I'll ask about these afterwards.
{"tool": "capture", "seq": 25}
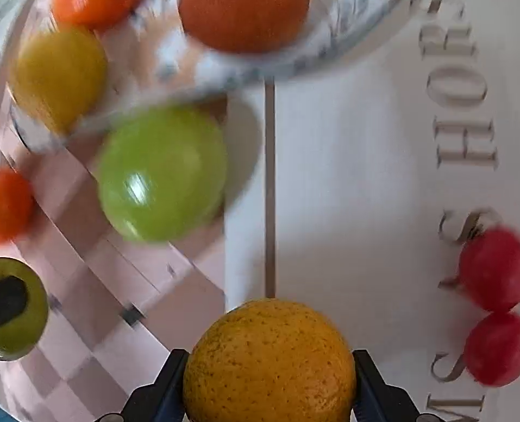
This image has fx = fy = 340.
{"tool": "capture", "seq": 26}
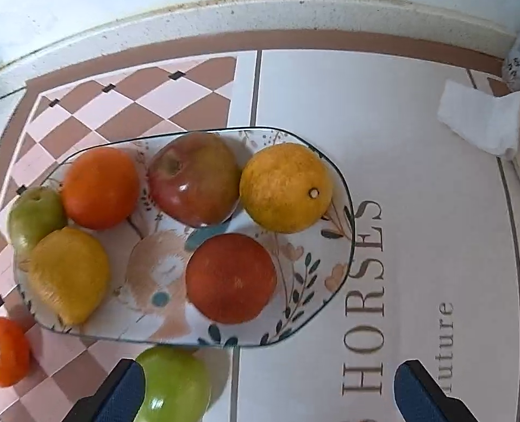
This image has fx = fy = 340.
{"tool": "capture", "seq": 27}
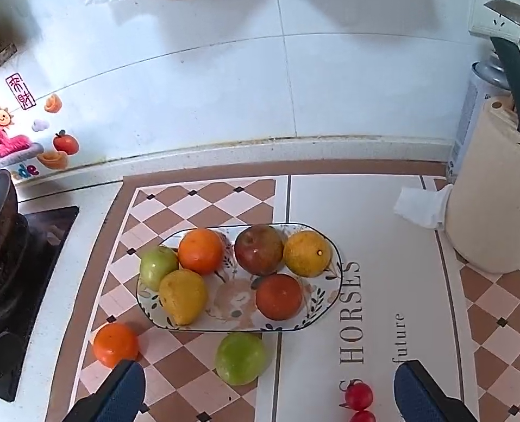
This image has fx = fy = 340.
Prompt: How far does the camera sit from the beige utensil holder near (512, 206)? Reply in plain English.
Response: 30.8 cm, roughly.

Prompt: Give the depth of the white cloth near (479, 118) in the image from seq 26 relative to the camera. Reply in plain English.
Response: 25.7 cm.

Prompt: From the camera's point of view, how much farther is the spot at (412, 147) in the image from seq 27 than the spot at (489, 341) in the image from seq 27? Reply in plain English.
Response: Around 20.6 cm deeper.

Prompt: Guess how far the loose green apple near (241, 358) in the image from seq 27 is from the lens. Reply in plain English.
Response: Estimated at 33.1 cm.

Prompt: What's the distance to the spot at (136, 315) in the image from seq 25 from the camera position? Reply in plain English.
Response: That's 17.4 cm.

